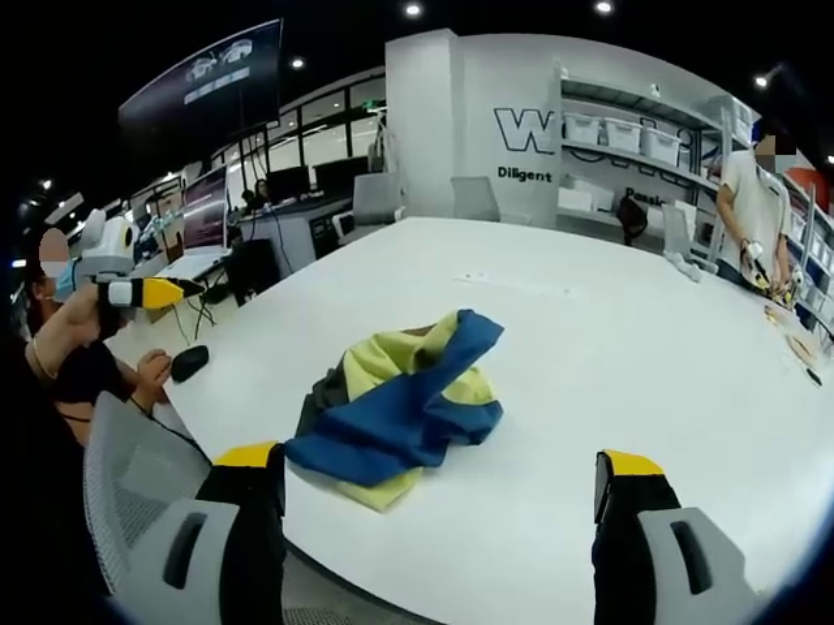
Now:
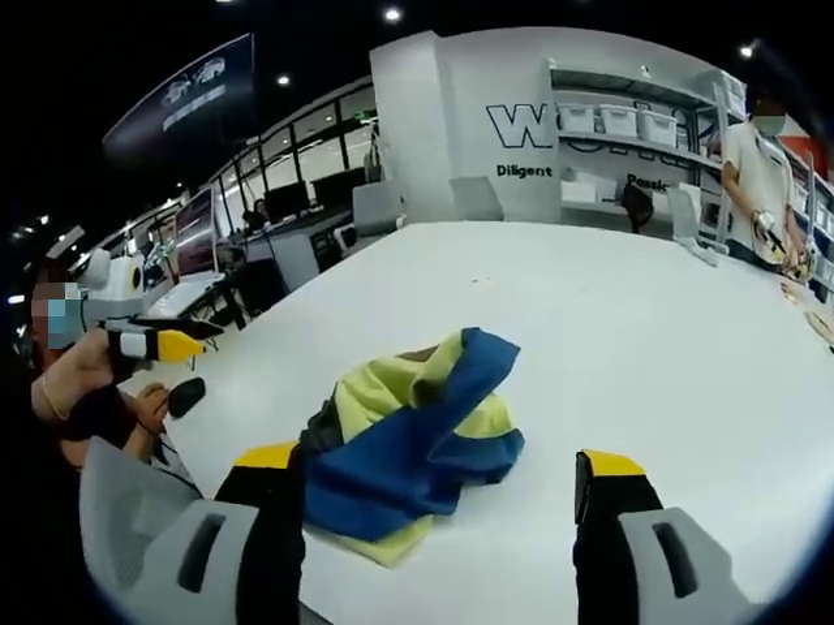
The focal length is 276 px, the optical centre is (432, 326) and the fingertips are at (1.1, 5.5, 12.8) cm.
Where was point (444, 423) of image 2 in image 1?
[439, 381]
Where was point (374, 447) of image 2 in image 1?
[375, 405]
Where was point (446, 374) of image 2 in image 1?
[443, 345]
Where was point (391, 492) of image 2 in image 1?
[388, 444]
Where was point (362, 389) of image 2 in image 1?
[368, 357]
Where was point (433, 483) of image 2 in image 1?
[424, 437]
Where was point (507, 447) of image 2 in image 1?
[488, 413]
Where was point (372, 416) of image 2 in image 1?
[374, 379]
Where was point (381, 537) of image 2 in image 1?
[377, 483]
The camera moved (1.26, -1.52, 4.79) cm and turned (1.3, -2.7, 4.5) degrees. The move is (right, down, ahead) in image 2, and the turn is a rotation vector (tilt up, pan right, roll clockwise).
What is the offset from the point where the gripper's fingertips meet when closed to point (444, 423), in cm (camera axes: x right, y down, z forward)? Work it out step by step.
Same point in image 1: (439, 381)
Lens distortion: too large to triangulate
Estimated depth ≈ 17.3 cm
Right of the camera ≈ 0.8 cm
Down from the camera ≈ 6.4 cm
From the fingertips = (right, down, depth) − fingertips = (0.8, 6.4, 17.3) − (1.1, 5.5, 12.8) = (-0.3, 0.9, 4.5) cm
Is that point where the fingertips would close? no
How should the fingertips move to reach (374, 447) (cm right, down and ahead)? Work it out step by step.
Same point in image 1: (375, 405)
Lens distortion: too large to triangulate
Estimated depth ≈ 21.3 cm
Right of the camera ≈ -4.8 cm
Down from the camera ≈ 10.2 cm
From the fingertips = (right, down, depth) − fingertips = (-4.8, 10.2, 21.3) − (1.1, 5.5, 12.8) = (-5.9, 4.7, 8.5) cm
Is that point where the fingertips would close? no
